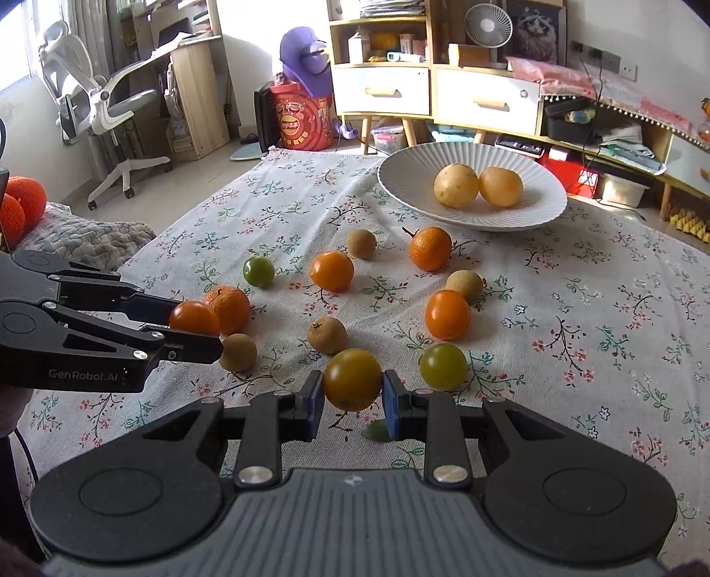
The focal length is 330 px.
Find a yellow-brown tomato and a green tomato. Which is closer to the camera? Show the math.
Yellow-brown tomato: at (352, 379), depth ~ 13.1 cm
Green tomato: at (444, 365), depth ~ 18.6 cm
Depths: 13.1 < 18.6
Closer: yellow-brown tomato
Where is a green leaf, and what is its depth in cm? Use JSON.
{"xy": [376, 429], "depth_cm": 18.2}
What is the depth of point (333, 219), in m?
0.334
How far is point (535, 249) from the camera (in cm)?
28.4
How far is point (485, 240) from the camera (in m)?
0.286
